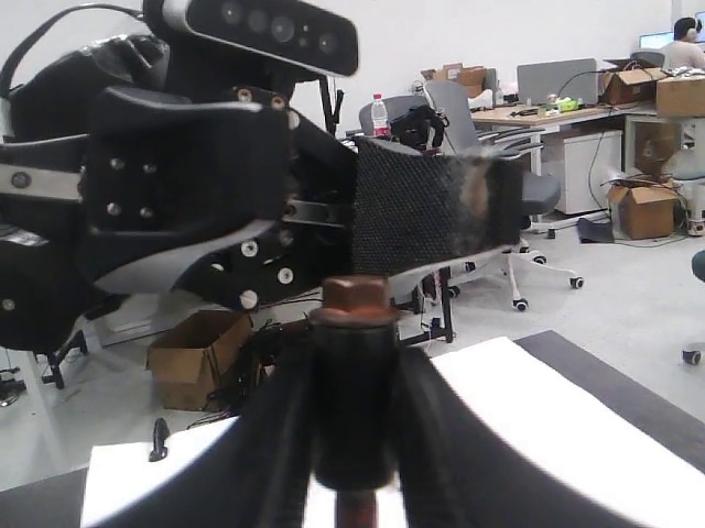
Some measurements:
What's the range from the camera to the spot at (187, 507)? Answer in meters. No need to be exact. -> 0.06 m
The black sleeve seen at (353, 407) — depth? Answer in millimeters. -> 106 mm
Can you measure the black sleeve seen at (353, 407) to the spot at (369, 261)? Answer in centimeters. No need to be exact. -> 7 cm
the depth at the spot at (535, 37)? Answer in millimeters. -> 4390 mm
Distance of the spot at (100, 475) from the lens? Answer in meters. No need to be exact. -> 0.66 m
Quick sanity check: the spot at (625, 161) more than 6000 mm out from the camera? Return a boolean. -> false
